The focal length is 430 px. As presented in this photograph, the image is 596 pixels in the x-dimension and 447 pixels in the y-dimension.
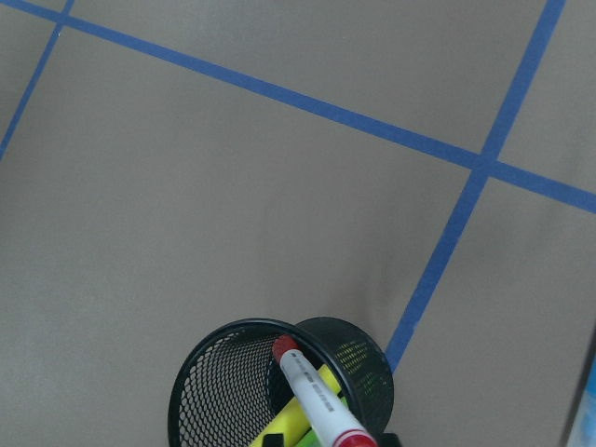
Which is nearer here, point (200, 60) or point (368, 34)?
point (368, 34)

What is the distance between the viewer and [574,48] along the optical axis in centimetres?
24.7

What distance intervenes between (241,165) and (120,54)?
16.5 centimetres

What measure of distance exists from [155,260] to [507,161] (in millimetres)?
250

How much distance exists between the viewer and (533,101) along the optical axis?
9.84 inches

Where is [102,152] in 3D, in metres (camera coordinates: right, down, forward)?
(-0.164, -0.061, 0.363)

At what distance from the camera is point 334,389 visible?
19.3 centimetres

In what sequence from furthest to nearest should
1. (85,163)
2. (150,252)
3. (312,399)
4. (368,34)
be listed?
(85,163) > (150,252) > (368,34) > (312,399)

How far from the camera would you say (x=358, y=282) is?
0.27 meters

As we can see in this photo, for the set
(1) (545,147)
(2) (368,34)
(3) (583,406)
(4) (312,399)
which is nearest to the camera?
(4) (312,399)

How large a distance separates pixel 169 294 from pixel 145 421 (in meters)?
0.09

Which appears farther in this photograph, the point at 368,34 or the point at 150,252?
the point at 150,252

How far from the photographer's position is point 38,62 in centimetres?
41.1

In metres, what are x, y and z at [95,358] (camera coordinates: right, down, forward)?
(-0.156, 0.103, 0.333)

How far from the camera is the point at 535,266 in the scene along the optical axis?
23.7 centimetres

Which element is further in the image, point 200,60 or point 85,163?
point 85,163

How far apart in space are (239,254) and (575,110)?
0.22 m

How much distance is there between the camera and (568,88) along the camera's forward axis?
24.5 cm

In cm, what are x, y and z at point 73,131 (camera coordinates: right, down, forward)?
(-19.7, -8.2, 37.9)

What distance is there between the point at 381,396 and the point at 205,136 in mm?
219

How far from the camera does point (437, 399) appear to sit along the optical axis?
24.4 cm

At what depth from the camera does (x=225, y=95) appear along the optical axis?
32.7 centimetres

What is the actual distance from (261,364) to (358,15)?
0.24 metres
